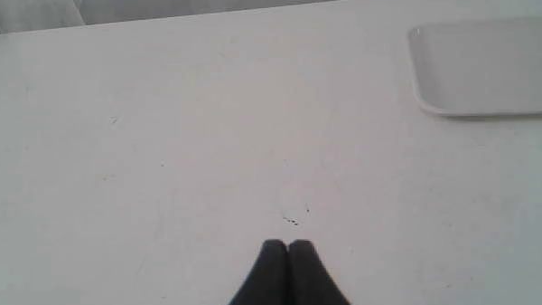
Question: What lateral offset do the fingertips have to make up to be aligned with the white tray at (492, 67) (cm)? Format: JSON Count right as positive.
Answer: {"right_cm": 21.8}

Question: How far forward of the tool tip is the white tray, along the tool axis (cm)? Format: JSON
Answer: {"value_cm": 36.7}

